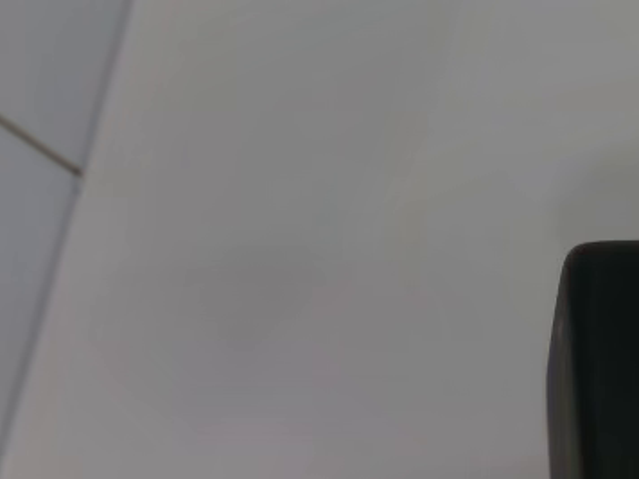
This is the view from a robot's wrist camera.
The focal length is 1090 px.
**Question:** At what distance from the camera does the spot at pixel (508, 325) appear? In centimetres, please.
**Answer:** 29.9 cm

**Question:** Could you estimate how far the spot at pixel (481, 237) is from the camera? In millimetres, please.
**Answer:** 317 mm

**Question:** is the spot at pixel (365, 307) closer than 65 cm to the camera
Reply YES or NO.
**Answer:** YES

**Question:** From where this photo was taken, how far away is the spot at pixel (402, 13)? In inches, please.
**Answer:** 14.8 in

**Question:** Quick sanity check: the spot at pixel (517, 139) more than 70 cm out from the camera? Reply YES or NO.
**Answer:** NO

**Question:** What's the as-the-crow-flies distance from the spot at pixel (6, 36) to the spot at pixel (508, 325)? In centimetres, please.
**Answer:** 22.1 cm

